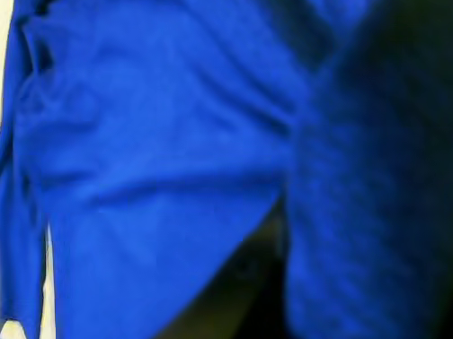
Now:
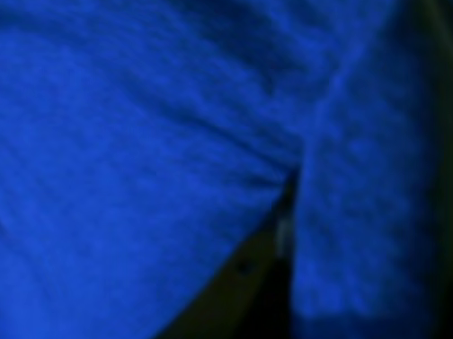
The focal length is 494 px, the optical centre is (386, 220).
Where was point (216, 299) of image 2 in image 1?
on the gripper
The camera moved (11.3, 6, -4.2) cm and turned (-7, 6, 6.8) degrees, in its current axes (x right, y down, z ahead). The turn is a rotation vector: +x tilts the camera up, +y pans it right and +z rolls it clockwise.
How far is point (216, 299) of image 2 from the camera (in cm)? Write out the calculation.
Same point in image 1: it moves with the camera, so can't triangulate
Estimated depth ≈ 7.8 cm
